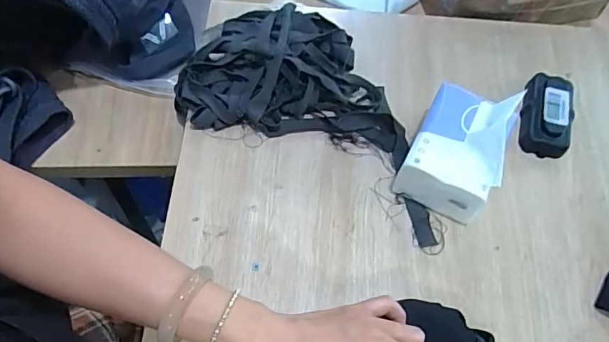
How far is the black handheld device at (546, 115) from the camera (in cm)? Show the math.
Opposite edges: (552, 76), (540, 158)
Real size ~ 9.5 cm
Apparent size = sqrt((552 - 540)**2 + (158 - 76)**2) = 83 px
Focal length ~ 450 px
Distance from the camera = focal length * real size / apparent size = 450 * 9.5 / 83 = 51.5 cm
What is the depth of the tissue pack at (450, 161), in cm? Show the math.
Opposite edges: (522, 91), (459, 224)
Real size ~ 14.9 cm
Apparent size = sqrt((522 - 459)**2 + (224 - 91)**2) = 147 px
Distance from the camera = focal length * real size / apparent size = 450 * 14.9 / 147 = 45.6 cm
